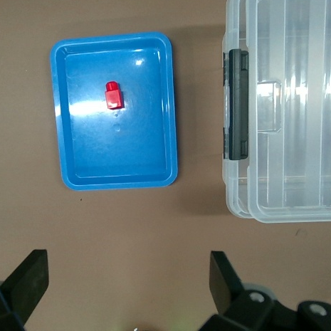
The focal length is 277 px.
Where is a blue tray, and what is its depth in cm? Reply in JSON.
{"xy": [69, 117], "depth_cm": 63.4}
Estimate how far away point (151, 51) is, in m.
0.608
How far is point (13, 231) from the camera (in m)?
0.683
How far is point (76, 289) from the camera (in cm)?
69.6
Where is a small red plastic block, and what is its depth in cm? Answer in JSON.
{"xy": [114, 95], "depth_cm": 59.4}
